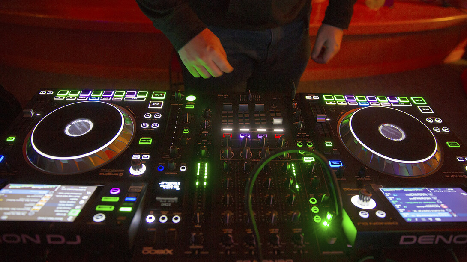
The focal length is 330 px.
[INFO] farther from camera (the jog wheel platter at (79,137) vs the jeans at (258,60)): The jeans
[INFO] the jog wheel platter at (79,137) to the jeans at (258,60) dist: 484 mm
[INFO] est. distance pixel (93,122) to pixel (454,186): 639 mm
[INFO] pixel (454,186) distance from viewpoint: 558 mm
[INFO] camera-to-pixel (109,129) distance: 596 mm
[INFO] camera-to-pixel (93,122) distance: 606 mm
[INFO] pixel (82,222) range from camera: 474 mm
